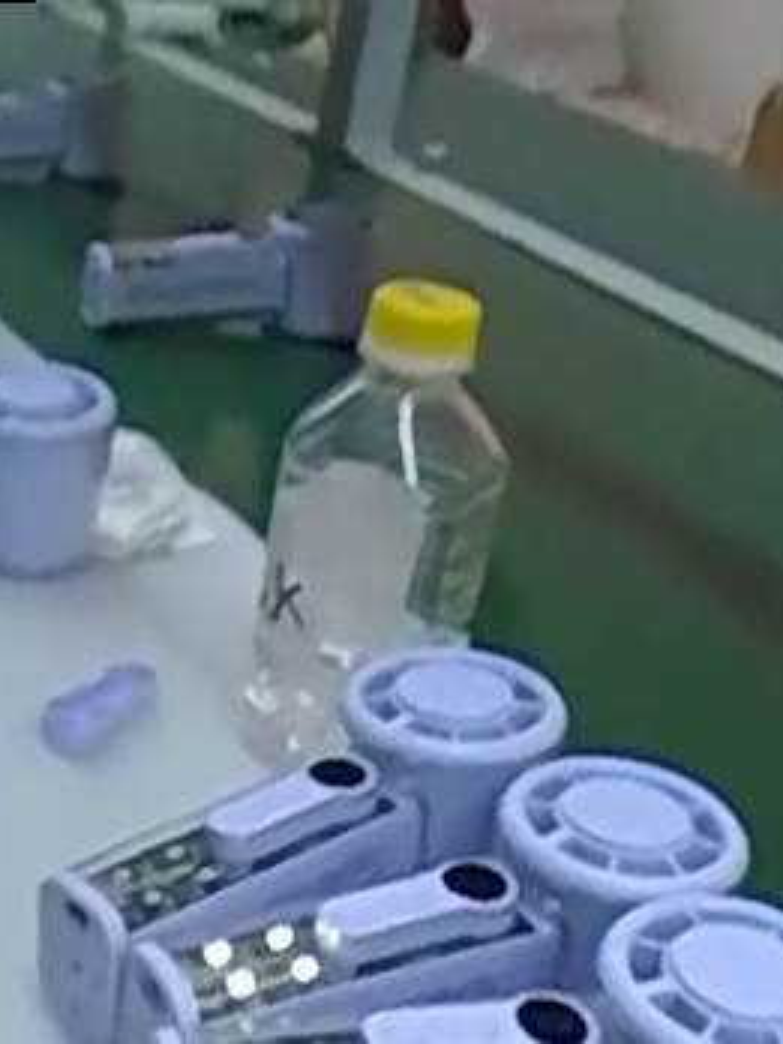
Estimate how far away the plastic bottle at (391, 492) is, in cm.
58.0
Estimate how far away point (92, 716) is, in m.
0.59
